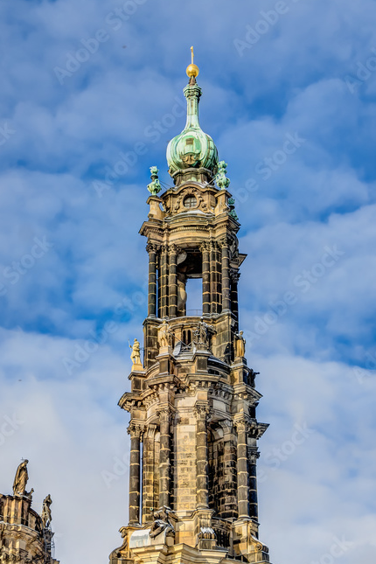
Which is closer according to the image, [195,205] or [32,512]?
[32,512]

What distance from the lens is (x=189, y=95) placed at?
67.9m

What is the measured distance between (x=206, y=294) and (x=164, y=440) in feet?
30.2

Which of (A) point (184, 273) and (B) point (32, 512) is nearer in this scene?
(B) point (32, 512)

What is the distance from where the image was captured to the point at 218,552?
169 feet

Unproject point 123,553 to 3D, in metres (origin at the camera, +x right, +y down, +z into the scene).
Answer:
(-2.96, 12.50, 54.77)

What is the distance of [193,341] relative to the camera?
58402mm

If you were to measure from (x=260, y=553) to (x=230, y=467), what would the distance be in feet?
15.9

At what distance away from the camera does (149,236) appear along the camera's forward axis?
61723mm

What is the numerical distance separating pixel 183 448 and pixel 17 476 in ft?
25.3

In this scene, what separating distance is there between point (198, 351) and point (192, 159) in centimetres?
1282

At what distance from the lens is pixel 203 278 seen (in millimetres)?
61454

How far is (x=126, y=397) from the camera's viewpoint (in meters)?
58.0

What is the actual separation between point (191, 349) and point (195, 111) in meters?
15.8

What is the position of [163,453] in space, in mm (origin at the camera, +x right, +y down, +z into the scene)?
(-1142, 7848, 54718)

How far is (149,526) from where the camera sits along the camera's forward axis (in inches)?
2093

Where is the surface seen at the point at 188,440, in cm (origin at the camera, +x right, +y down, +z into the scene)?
(2, 737, 5567)

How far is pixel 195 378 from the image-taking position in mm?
56184

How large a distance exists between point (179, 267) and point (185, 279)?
82 cm

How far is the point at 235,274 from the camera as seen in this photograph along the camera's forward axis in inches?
2452

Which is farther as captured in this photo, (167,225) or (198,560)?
(167,225)
